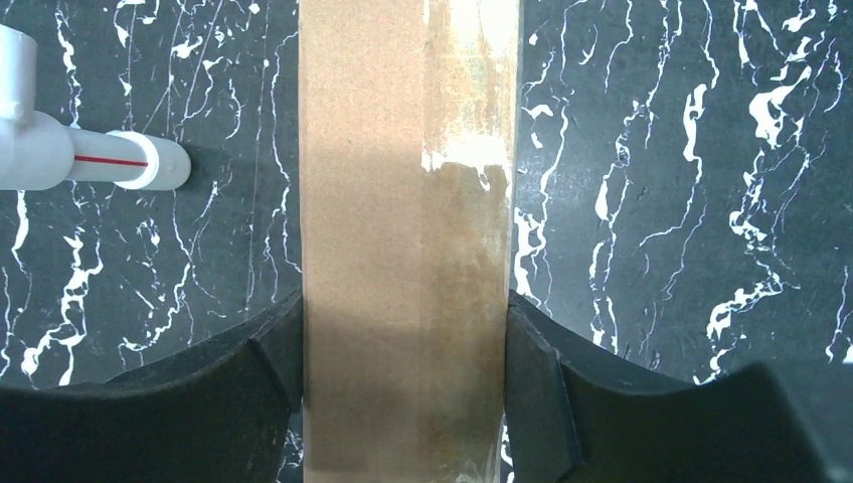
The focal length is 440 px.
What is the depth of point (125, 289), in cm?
30.9
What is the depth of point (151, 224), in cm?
30.5
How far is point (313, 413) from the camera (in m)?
0.13
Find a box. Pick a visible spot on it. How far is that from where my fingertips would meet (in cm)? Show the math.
Where the fingertips would meet: at (404, 297), depth ≈ 14.9 cm
Box: at (407, 201), depth ≈ 11.8 cm
Forward = object depth - fingertip depth = 11.8 - 14.9 = -3.1 cm
Right of the fingertips ≈ 0.3 cm
Down from the fingertips ≈ -2.9 cm
Distance = √(forward² + right² + down²) = √((-3.1)² + 0.3² + (-2.9)²) = 4.3 cm
